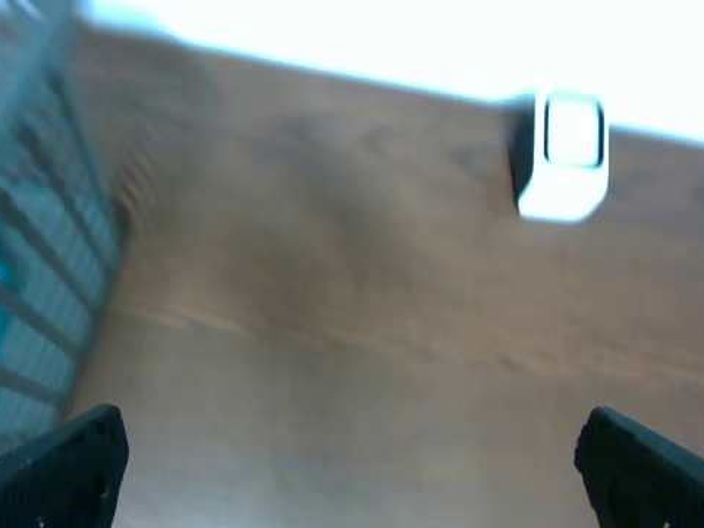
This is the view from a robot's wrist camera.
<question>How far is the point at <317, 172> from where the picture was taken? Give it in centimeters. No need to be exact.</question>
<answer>53 centimeters</answer>
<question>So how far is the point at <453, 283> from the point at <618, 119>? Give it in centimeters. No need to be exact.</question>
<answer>35 centimeters</answer>
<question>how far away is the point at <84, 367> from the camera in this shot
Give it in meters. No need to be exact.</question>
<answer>0.41 meters</answer>
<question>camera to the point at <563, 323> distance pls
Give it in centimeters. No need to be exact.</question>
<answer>50 centimeters</answer>
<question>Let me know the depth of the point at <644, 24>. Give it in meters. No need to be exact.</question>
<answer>0.50 meters</answer>
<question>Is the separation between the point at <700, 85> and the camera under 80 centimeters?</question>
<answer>yes</answer>
